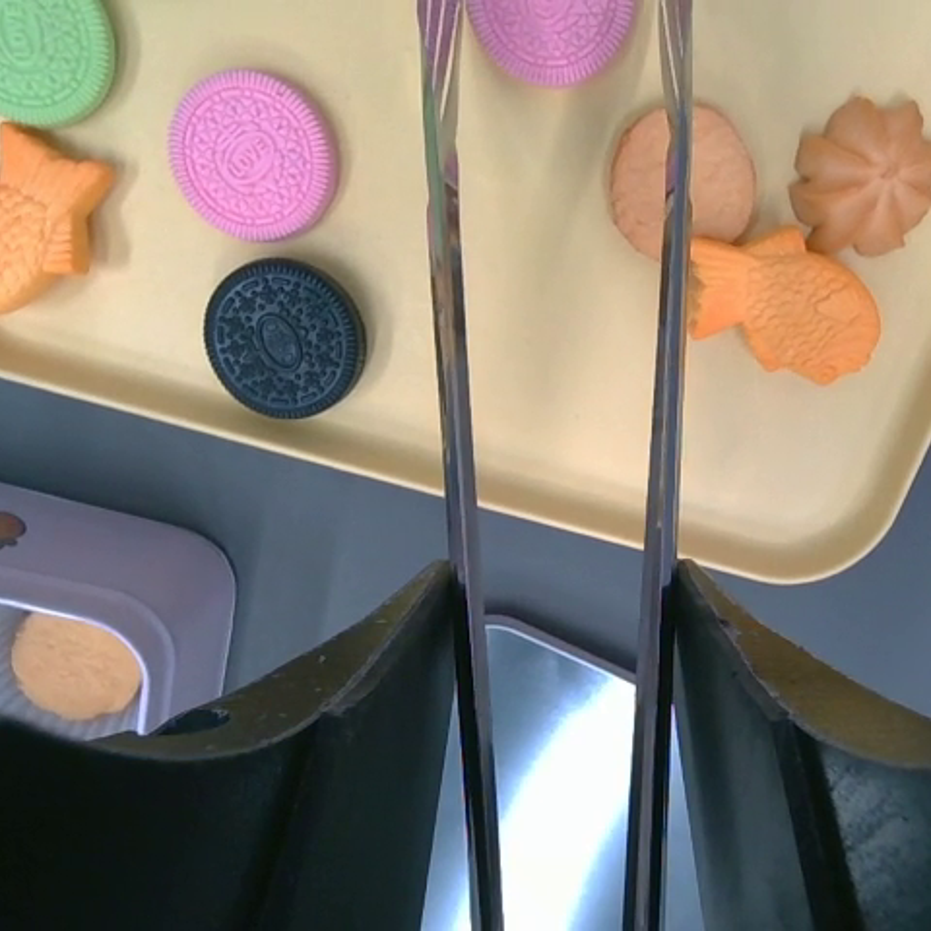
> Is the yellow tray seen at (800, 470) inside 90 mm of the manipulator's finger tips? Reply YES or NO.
NO
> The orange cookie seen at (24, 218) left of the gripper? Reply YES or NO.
YES
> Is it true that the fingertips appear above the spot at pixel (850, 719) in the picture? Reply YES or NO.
YES
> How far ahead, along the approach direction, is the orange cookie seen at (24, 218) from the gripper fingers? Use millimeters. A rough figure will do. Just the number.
103
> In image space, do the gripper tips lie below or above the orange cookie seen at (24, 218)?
below
